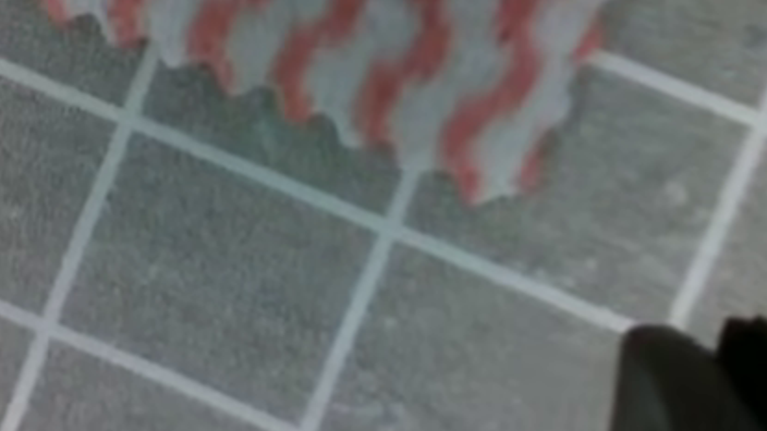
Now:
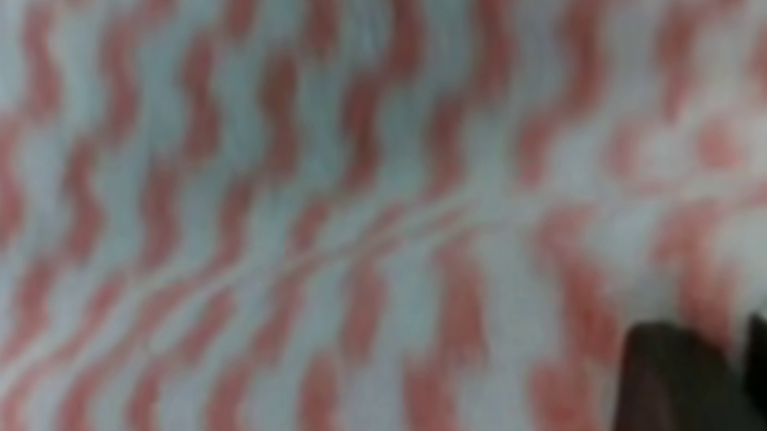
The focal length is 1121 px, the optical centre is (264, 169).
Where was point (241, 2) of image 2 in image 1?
out of view
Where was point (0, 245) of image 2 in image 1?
out of view
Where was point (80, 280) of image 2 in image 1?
out of view
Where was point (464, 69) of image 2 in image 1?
out of view
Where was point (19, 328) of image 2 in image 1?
out of view
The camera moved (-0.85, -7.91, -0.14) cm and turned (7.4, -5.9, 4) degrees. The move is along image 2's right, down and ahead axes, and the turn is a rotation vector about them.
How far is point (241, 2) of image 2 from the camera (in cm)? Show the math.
Match in image 1: out of view, so can't triangulate
Depth by eye ≈ 17.6 cm
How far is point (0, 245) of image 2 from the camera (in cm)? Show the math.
Match in image 1: out of view, so can't triangulate
Depth by eye ≈ 18.6 cm
